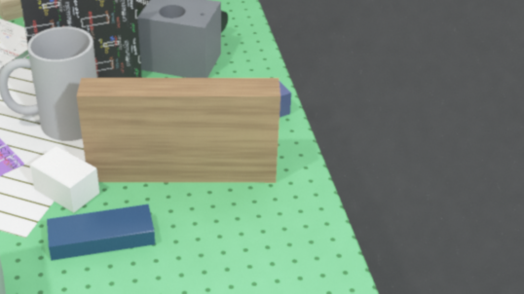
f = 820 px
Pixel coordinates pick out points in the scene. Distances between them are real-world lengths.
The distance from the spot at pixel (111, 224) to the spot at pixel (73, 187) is 55 mm.
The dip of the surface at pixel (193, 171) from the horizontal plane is 90°.
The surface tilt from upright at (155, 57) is 0°.
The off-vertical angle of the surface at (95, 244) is 1°.
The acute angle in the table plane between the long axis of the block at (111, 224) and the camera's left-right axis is 14°.
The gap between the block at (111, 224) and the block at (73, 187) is 21 mm.
